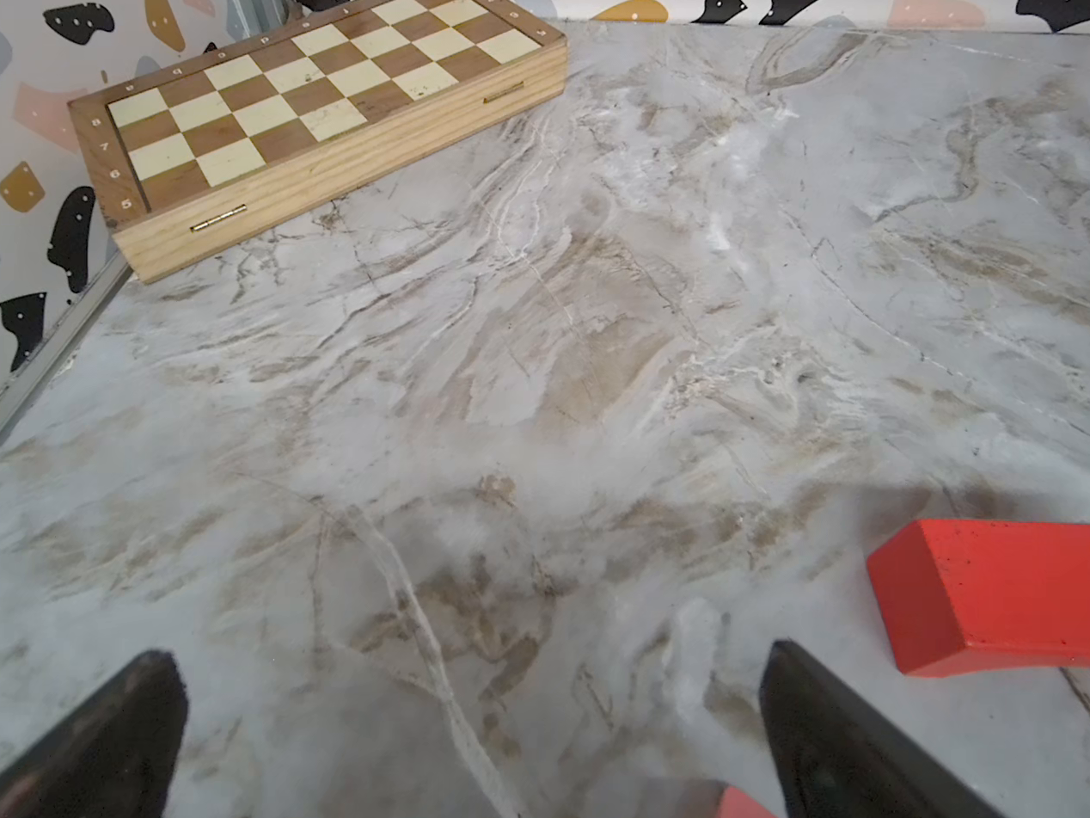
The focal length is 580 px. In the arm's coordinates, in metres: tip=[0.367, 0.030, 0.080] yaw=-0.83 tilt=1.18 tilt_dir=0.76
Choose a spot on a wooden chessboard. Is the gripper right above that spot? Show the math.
Wooden chessboard: at (319, 109)
Where the gripper would land: (490, 745)
Gap right in the picture ≈ -0.075 m
Gap up in the picture ≈ 0.242 m
Picture right, in the arm's axes = (cos(yaw), sin(yaw)) = (cos(-0.83), sin(-0.83)) = (0.675, -0.738)
Picture up, in the arm's axes = (-sin(yaw), cos(yaw)) = (0.738, 0.675)
Move = gap right * picture right + gap up * picture up = -0.075 * (0.675, -0.738) + 0.242 * (0.738, 0.675) = (0.128, 0.219) m
Goal = tip + move = (0.367, 0.030) + (0.128, 0.219) = (0.495, 0.249) m
Distance to move = sqrt(0.128^2 + 0.219^2) = 0.254 m
Lined up (within 0.02 m)? 0.254 >= 0.02, so no
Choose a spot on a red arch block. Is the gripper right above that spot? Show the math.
Red arch block: at (1050, 608)
Where the gripper would land: (490, 745)
Gap right in the picture ≈ 0.126 m
Gap up in the picture ≈ 0.018 m
Picture right, in the arm's axes = (cos(yaw), sin(yaw)) = (cos(-0.83), sin(-0.83)) = (0.675, -0.738)
Picture up, in the arm's axes = (-sin(yaw), cos(yaw)) = (0.738, 0.675)
Move = gap right * picture right + gap up * picture up = 0.126 * (0.675, -0.738) + 0.018 * (0.738, 0.675) = (0.098, -0.081) m
Goal = tip + move = (0.367, 0.030) + (0.098, -0.081) = (0.465, -0.051) m
Distance to move = sqrt(0.098^2 + (-0.081)^2) = 0.127 m
Lined up (within 0.02 m)? 0.127 >= 0.02, so no
